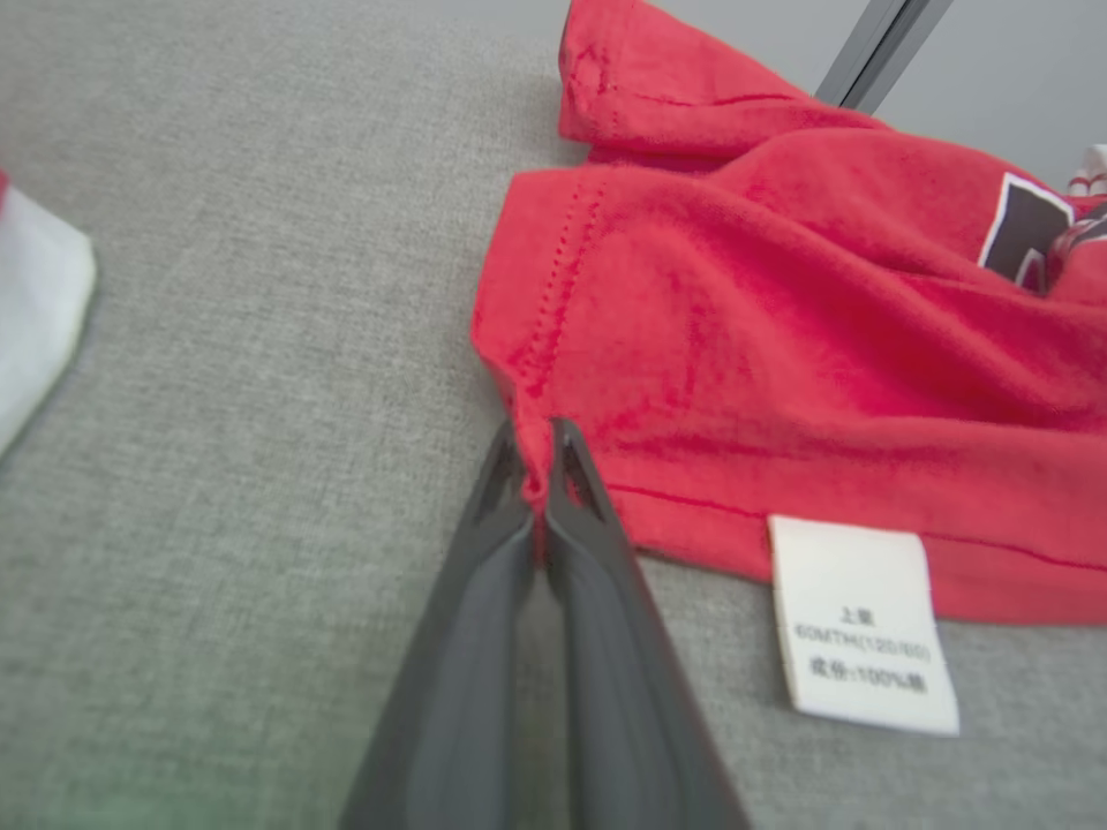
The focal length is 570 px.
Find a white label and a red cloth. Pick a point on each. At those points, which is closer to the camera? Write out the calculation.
White label: at (853, 595), depth ≈ 9.2 cm
Red cloth: at (751, 309), depth ≈ 11.3 cm
Compare the depths: 9.2 < 11.3
Answer: white label
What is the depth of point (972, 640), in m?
0.101
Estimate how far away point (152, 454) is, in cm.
9.0
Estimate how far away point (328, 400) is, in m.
0.102
